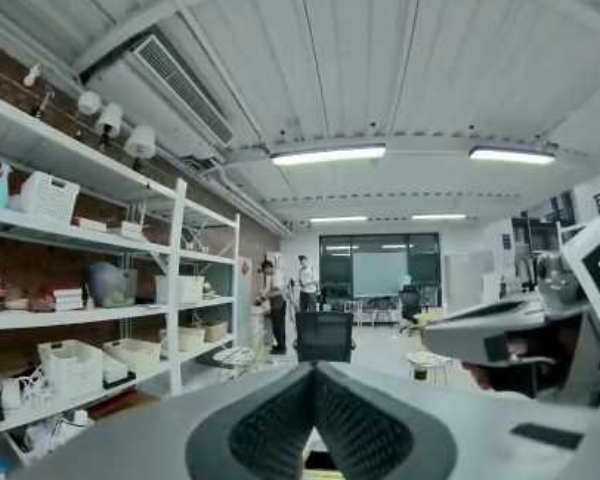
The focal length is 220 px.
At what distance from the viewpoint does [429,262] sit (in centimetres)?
514.5

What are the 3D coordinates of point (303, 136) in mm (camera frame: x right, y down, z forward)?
(41, -1254, 2581)

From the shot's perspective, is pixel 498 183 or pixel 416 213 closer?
pixel 498 183

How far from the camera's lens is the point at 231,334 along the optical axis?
2.33 m

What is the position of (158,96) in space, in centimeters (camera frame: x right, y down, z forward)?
(-111.9, -115.5, 145.7)

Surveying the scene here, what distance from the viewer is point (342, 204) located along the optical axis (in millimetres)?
4492

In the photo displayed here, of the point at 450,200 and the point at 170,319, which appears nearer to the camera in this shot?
the point at 170,319

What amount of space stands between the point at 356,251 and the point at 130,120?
16.664 feet

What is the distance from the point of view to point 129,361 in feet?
3.63

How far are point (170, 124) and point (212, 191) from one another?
58.55 inches

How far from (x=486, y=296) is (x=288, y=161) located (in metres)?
5.89

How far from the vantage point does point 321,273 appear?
557.0 cm

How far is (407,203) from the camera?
4.29m

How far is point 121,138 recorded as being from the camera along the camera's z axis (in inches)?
66.17

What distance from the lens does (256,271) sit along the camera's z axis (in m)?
4.69

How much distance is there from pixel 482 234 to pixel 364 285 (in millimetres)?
3563

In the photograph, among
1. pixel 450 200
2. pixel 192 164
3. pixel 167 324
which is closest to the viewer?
pixel 167 324

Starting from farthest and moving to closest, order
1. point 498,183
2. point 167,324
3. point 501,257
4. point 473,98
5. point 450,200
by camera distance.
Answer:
point 501,257, point 450,200, point 498,183, point 473,98, point 167,324

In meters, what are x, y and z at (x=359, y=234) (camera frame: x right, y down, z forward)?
(1.525, -0.159, 5.574)

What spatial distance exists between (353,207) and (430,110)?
268.3 cm

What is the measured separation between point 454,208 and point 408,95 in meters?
3.38

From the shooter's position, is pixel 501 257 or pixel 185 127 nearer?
pixel 185 127

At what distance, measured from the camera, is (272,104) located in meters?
2.06
